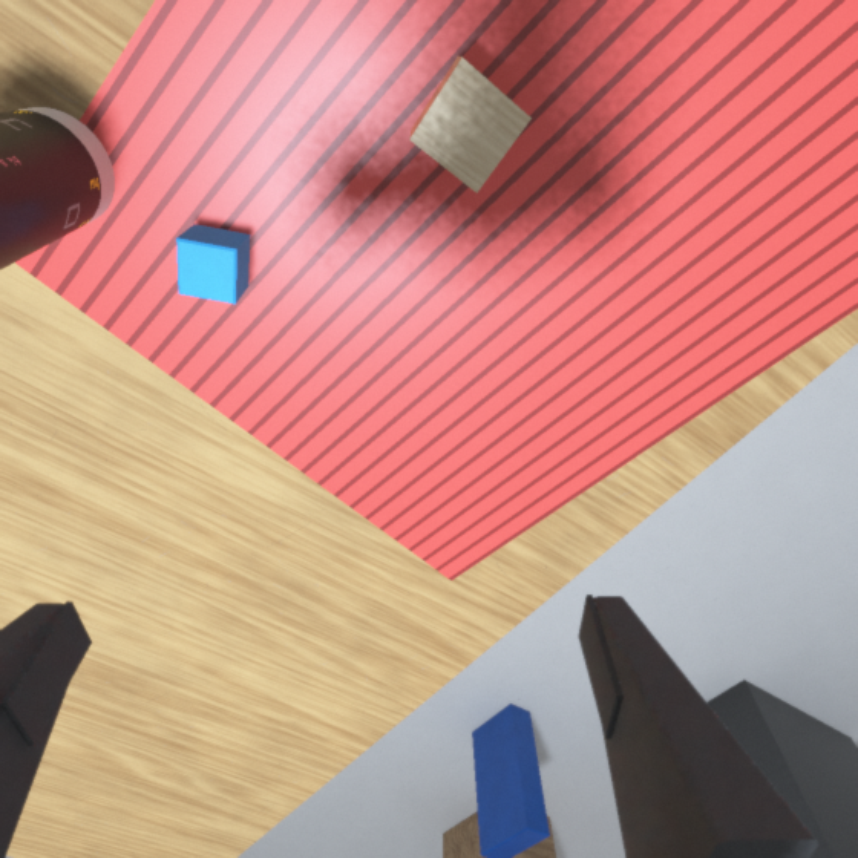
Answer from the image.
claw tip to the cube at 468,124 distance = 20.9cm
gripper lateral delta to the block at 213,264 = Left by 8.2cm
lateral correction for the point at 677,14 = Right
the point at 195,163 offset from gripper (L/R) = Left by 9.1cm
